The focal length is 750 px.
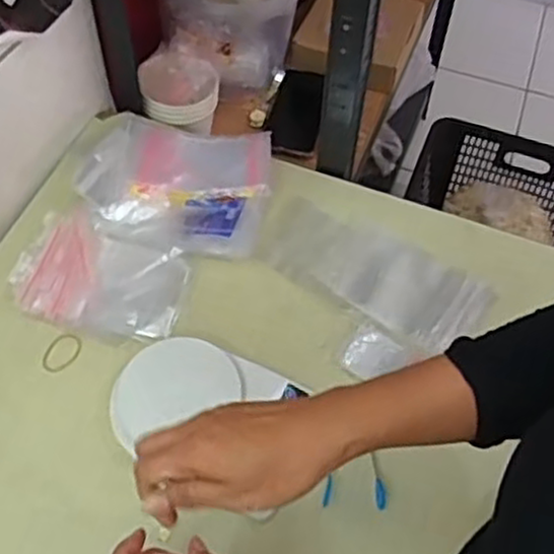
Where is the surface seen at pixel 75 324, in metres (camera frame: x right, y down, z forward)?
(-0.206, 0.047, 0.783)

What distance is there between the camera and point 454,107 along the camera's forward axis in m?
2.10

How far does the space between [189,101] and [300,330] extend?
344 millimetres

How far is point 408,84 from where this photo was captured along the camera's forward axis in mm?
1817

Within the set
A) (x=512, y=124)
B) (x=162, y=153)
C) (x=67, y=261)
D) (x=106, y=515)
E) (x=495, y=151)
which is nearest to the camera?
(x=106, y=515)

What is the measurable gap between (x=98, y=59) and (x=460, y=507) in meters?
0.66

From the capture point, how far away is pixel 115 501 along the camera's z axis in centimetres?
70.1

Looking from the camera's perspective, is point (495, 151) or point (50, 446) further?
point (495, 151)

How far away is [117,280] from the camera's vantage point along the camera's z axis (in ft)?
2.61

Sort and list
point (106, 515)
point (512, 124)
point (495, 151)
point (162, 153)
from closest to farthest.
point (106, 515), point (162, 153), point (495, 151), point (512, 124)

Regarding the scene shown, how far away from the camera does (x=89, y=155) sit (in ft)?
2.78

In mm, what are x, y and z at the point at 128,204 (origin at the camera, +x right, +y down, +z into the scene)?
(-163, -80, 827)

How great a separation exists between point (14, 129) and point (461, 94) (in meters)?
1.51

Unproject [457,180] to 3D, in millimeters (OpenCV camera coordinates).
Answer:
(391, -210, 1604)

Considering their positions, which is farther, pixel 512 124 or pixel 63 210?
pixel 512 124

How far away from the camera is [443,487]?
0.69 metres

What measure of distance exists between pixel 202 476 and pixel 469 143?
1.26m

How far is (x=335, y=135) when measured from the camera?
2.821 feet

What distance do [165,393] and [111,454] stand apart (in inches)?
3.17

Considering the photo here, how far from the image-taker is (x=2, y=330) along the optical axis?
0.78 metres

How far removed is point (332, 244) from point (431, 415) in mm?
387

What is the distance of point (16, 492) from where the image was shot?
71.0cm
